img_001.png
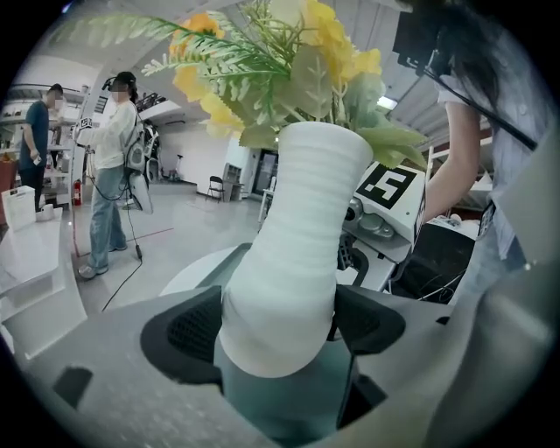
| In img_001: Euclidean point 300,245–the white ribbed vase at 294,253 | 0.005 m. |
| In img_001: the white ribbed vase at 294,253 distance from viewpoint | 0.070 m. |
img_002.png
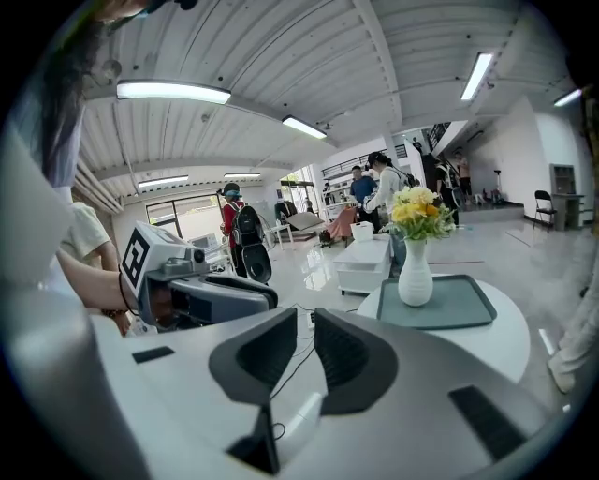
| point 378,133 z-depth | 2.889 m. |
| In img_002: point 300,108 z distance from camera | 1.983 m. |
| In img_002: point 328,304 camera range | 1.471 m. |
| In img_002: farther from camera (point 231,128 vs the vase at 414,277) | Point 231,128. |
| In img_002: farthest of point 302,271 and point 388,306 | Point 302,271. |
